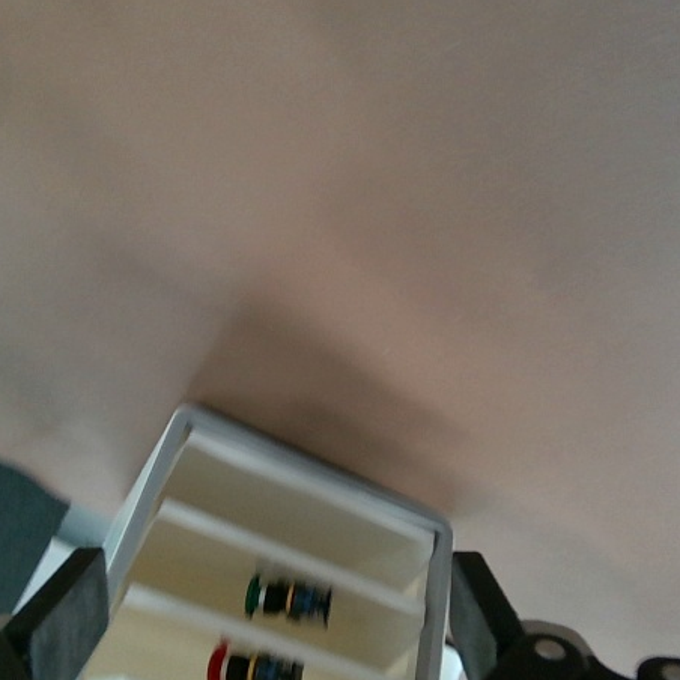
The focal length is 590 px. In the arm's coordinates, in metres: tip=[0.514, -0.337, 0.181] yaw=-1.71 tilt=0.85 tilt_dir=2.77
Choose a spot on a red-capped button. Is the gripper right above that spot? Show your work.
Red-capped button: at (253, 673)
Going straight down, the gripper lands at: (388, 188)
Gap right in the image: about -0.056 m
Gap up in the image: about -0.375 m
Image right, in the arm's axes = (cos(yaw), sin(yaw)) = (cos(-1.71), sin(-1.71)) = (-0.139, -0.990)
Image up, in the arm's axes = (-sin(yaw), cos(yaw)) = (0.990, -0.139)
Move = gap right * image right + gap up * image up = -0.056 * (-0.139, -0.990) + (-0.375) * (0.990, -0.139) = (-0.363, 0.108) m
New position = tip + move = (0.514, -0.337) + (-0.363, 0.108) = (0.151, -0.229) m
Distance to move = sqrt((-0.363)^2 + 0.108^2) = 0.379 m
Lined up (within 0.02 m)? 0.379 >= 0.02, so no
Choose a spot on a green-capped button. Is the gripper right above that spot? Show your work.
Green-capped button: at (288, 601)
Going straight down, the gripper lands at: (388, 188)
Gap right in the image: about -0.044 m
Gap up in the image: about -0.383 m
Image right, in the arm's axes = (cos(yaw), sin(yaw)) = (cos(-1.71), sin(-1.71)) = (-0.139, -0.990)
Image up, in the arm's axes = (-sin(yaw), cos(yaw)) = (0.990, -0.139)
Move = gap right * image right + gap up * image up = -0.044 * (-0.139, -0.990) + (-0.383) * (0.990, -0.139) = (-0.373, 0.097) m
New position = tip + move = (0.514, -0.337) + (-0.373, 0.097) = (0.141, -0.240) m
Distance to move = sqrt((-0.373)^2 + 0.097^2) = 0.385 m
Lined up (within 0.02 m)? 0.385 >= 0.02, so no
